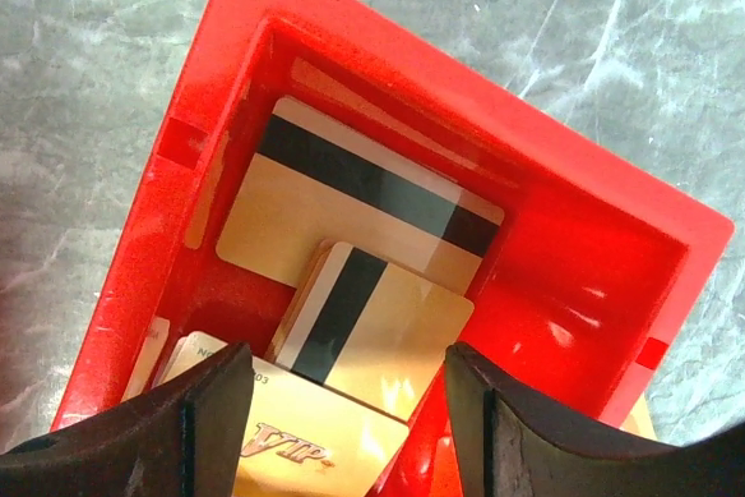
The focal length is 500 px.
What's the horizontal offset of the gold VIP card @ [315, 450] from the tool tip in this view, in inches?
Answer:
Left 0.6 in
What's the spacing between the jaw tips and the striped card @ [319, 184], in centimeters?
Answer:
5.4 cm
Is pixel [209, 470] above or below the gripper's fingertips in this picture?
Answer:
Below
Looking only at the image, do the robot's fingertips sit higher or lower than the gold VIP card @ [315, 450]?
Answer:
Higher
